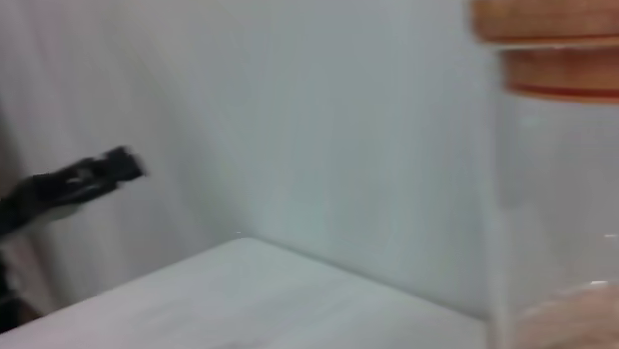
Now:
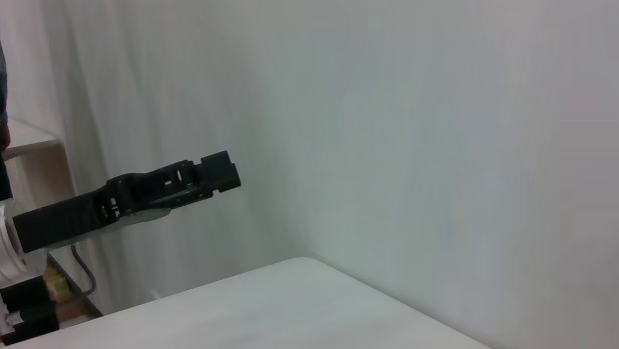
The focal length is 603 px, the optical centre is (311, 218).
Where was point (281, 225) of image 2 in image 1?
[217, 209]
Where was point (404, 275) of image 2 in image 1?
[333, 242]
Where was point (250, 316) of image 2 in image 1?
[194, 295]
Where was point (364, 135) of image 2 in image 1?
[285, 117]
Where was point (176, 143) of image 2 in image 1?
[106, 140]
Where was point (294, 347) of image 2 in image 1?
[237, 317]
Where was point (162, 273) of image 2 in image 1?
[104, 271]
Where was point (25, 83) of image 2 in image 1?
out of view
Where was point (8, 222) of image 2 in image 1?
out of view
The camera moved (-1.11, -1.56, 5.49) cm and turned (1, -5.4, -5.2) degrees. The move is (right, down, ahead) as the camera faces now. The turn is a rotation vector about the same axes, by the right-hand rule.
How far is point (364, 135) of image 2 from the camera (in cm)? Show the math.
Match in image 1: (285, 117)
Lens distortion: small
With the camera's turn undone = (285, 117) rotated by (-1, 5.4, 5.2) degrees = (351, 128)
Disparity in x = 351 - 364 = -13 px
Pixels from centre = 351 - 311 = 40 px
Depth = (focal length * move right - pixels from centre * move ahead) / disparity = (603 * (-1.11) - 40 * 5.49) / (-13) = (-669.33 - 219.6) / (-13) = -888.93 / (-13) = 68.4 cm
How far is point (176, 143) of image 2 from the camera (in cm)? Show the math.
Match in image 1: (106, 140)
Lens distortion: small
With the camera's turn undone = (106, 140) rotated by (-1, 5.4, 5.2) degrees = (175, 137)
Disparity in y = 137 - 143 = -6 px, too small to triangulate
Estimated depth: about 111.4 cm
